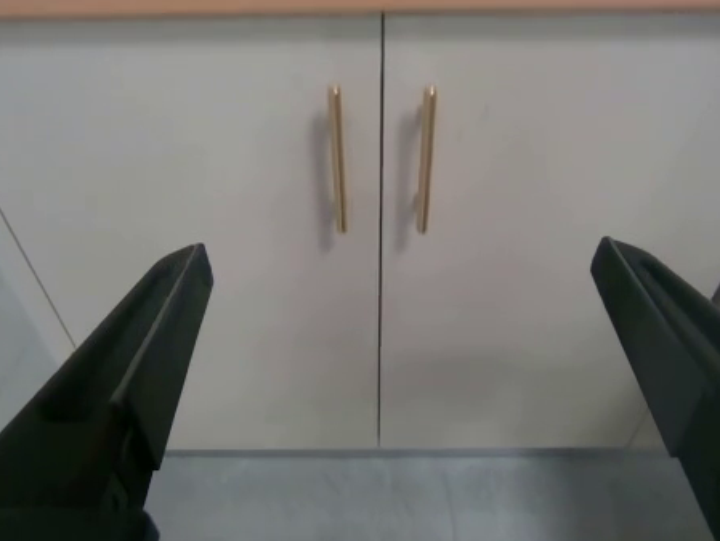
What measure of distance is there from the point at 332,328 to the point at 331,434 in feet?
0.729

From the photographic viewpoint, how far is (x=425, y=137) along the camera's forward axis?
0.431 metres

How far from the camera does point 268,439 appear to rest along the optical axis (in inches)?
30.37

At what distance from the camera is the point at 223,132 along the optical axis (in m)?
0.464

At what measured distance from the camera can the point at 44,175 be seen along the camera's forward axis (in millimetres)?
496

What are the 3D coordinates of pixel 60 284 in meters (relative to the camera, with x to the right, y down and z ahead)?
(-0.329, 0.016, 0.579)

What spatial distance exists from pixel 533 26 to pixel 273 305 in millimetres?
377

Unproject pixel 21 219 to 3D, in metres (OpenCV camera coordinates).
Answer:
(-0.335, -0.051, 0.523)

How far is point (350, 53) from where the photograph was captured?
0.419 m

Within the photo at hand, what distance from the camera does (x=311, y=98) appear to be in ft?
1.452

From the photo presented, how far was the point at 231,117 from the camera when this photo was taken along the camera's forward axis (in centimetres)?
45.5

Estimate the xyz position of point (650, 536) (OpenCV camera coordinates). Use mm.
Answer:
(455, 417, 803)

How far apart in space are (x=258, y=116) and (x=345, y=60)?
89 mm

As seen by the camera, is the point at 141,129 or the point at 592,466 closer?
the point at 141,129

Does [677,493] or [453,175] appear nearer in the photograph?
[453,175]

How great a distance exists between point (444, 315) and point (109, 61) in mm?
411

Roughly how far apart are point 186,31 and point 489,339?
0.453m

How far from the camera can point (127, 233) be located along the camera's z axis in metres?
0.536

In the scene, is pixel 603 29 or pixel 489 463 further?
pixel 489 463

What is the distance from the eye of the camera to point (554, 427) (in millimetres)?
756

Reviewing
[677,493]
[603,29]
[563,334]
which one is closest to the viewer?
[603,29]

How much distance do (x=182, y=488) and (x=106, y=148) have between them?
2.020 feet

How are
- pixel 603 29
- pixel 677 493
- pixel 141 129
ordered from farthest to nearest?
pixel 677 493 → pixel 141 129 → pixel 603 29
